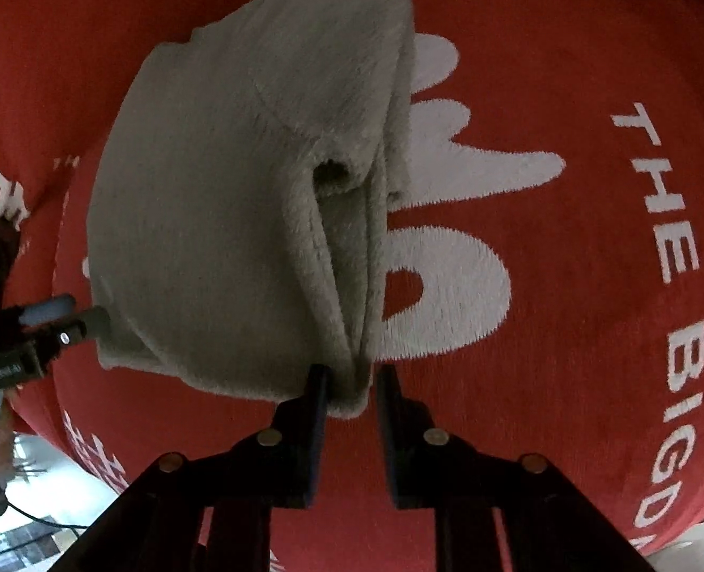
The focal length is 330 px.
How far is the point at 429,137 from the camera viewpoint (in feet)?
0.497

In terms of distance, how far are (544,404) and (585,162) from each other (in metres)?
0.118

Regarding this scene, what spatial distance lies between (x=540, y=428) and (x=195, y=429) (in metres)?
0.204

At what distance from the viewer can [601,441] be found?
0.354ft

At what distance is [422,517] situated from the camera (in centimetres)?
13.7

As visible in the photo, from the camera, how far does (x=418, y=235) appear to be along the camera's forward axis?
0.147 metres

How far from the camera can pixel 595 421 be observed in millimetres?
110

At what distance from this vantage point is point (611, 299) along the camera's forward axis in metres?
0.114

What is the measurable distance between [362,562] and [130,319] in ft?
0.685

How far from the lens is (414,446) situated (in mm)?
80

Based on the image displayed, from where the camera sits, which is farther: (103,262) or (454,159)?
(103,262)

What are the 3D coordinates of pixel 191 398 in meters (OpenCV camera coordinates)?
(-0.105, 0.073, 0.188)

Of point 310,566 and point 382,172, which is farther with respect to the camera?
point 310,566

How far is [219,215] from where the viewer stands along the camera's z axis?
0.162m

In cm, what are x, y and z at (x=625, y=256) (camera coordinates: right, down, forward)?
(12.8, -1.5, 11.4)

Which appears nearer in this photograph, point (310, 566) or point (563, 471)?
point (563, 471)

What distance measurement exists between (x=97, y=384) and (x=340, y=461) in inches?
10.30
